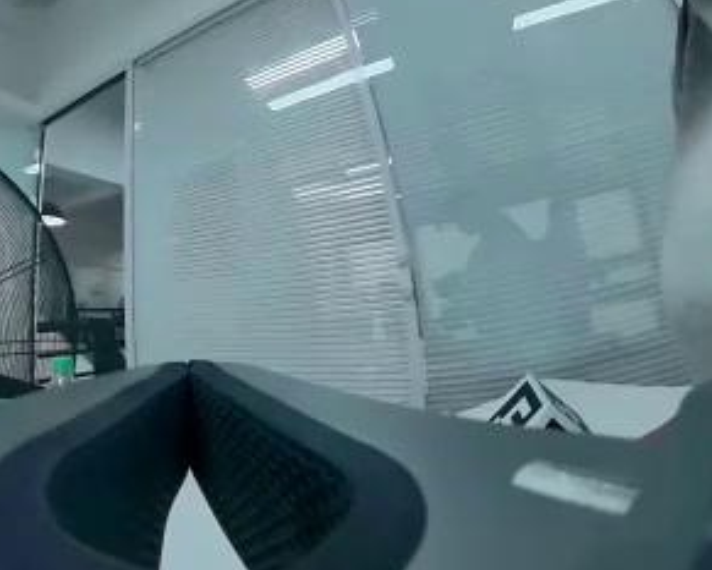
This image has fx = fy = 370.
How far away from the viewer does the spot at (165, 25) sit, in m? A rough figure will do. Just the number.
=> 1.4
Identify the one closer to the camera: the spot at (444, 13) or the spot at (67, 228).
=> spot at (444, 13)
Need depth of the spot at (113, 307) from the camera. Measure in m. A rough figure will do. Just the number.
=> 1.5
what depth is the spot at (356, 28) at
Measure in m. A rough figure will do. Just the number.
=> 1.2
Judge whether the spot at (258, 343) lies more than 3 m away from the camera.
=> No
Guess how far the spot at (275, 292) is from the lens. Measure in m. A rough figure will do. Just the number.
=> 1.3
